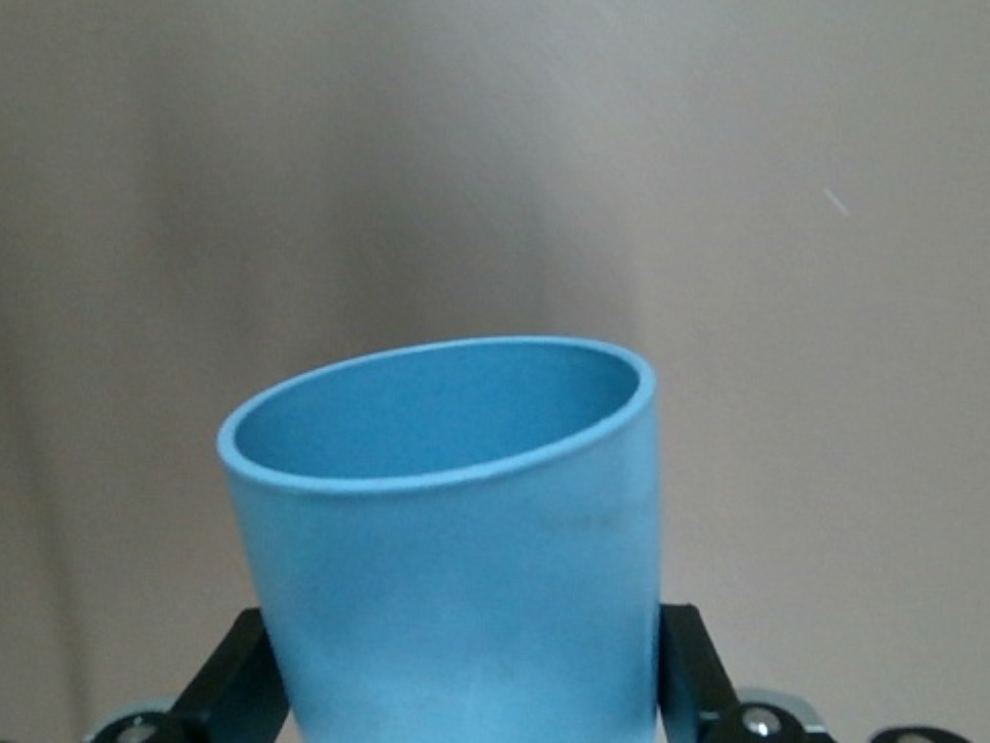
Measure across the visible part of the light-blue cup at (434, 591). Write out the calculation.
Actual size ≈ 6.8 cm
Opposite edges: (258, 591), (657, 591)
Apparent size = 657 − 258 = 399 px
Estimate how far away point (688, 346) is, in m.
0.24
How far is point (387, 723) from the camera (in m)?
0.12
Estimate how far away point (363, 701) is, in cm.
11.9
